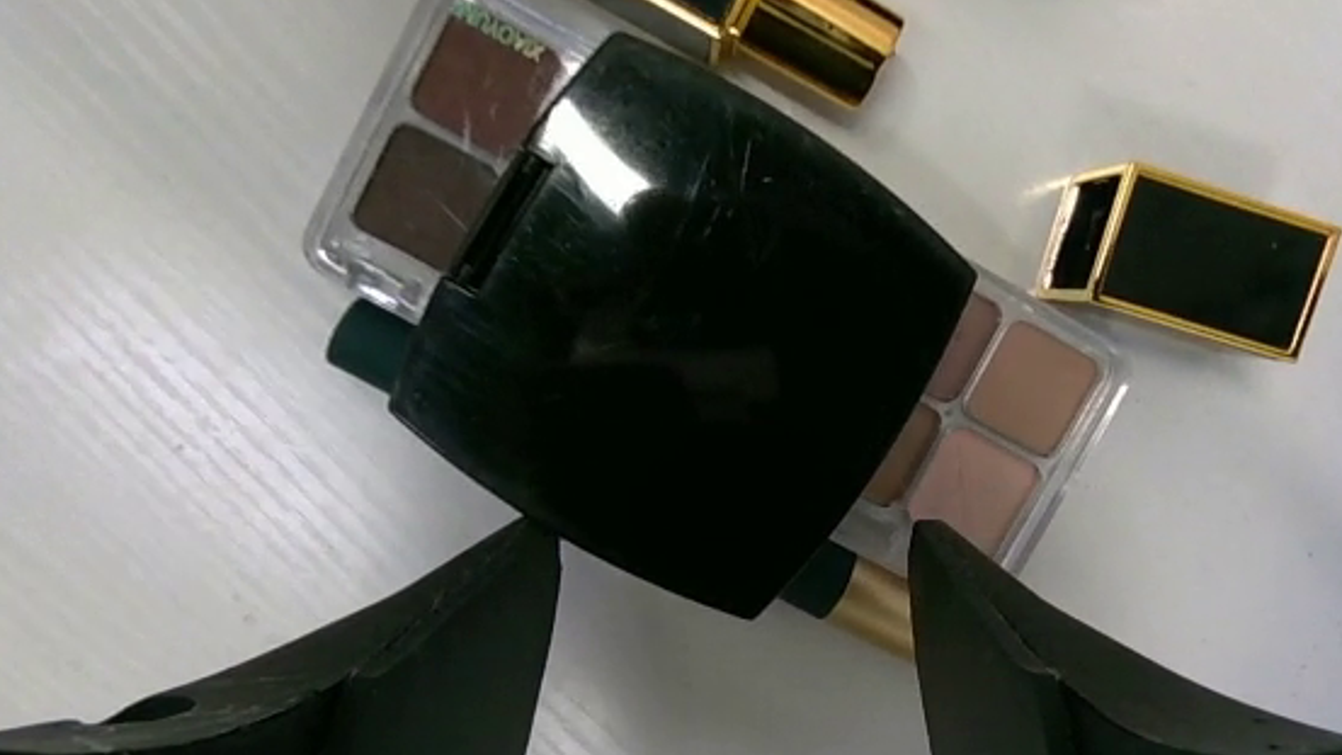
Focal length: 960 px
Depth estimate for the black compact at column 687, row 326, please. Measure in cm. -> The depth is 12.7 cm.
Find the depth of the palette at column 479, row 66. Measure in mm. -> I'd estimate 152 mm.
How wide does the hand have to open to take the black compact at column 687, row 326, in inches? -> I'd estimate 2.5 in.
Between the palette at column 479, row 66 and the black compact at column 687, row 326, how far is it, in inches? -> I get 2.4 in.
